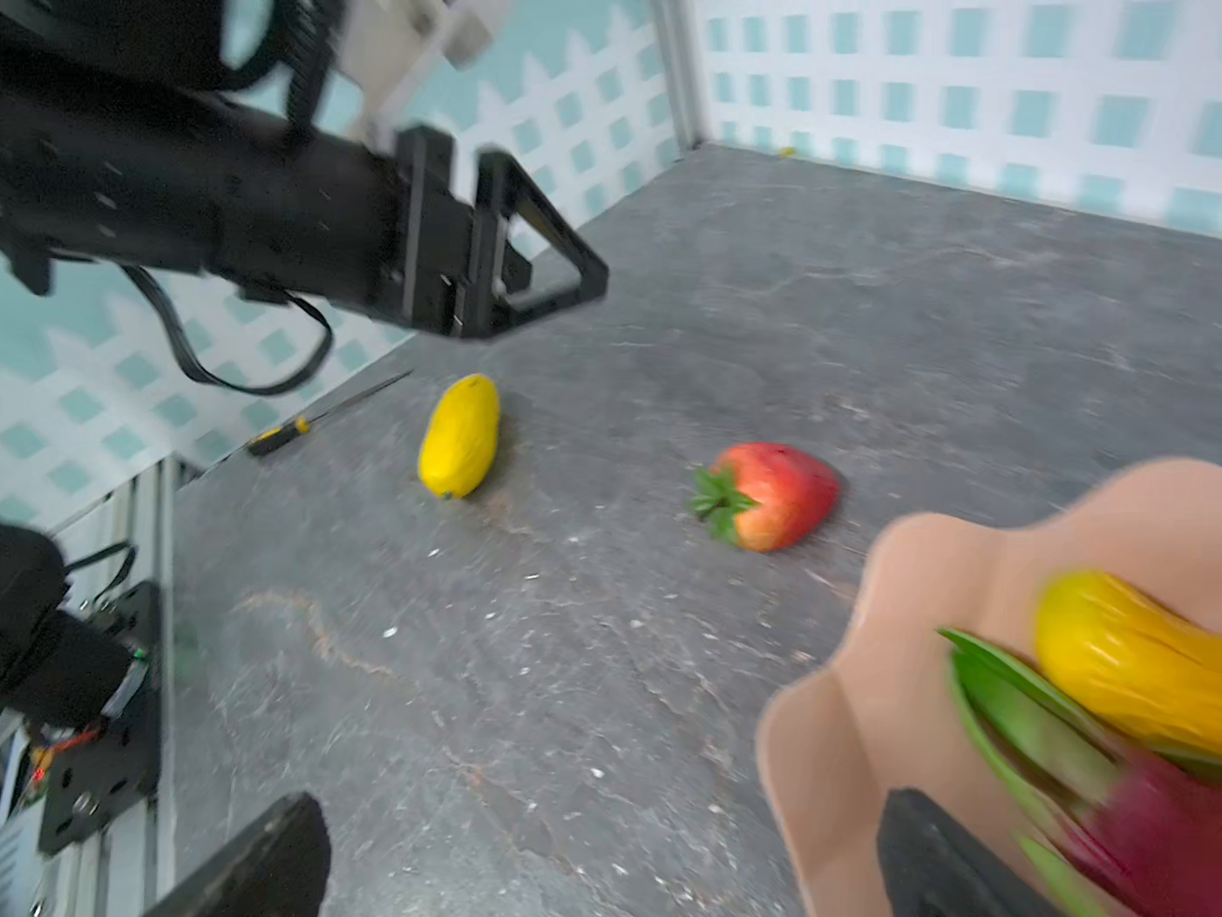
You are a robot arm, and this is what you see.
<question>A lid slides in horizontally and hides the strawberry @ 764,499 only after hiding the yellow oblong fruit @ 462,438. From which side of the image does it enter: right or left?
a: left
b: right</question>
<answer>a</answer>
<question>If a card slides sideways across the lens and the yellow oblong fruit @ 462,438 is still visible after the strawberry @ 764,499 is hidden, which side did the card come from, left or right?
a: left
b: right</question>
<answer>b</answer>
